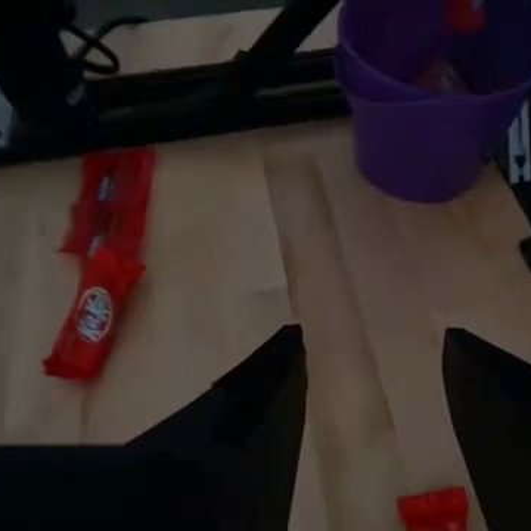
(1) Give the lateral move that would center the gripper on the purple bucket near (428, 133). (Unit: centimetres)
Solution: right 5 centimetres
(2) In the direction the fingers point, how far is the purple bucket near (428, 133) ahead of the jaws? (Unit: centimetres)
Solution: 23 centimetres
